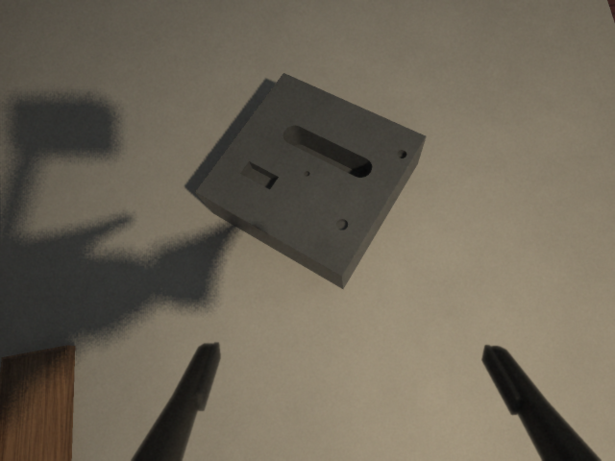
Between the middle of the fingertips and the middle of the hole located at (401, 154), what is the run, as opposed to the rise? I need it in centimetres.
17.0 centimetres
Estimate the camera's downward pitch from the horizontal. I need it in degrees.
70 deg
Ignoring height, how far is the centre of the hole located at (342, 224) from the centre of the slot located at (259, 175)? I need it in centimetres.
8.2 centimetres
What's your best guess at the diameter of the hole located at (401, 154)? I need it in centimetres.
0.8 centimetres
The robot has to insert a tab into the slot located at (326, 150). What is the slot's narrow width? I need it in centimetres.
1.9 centimetres
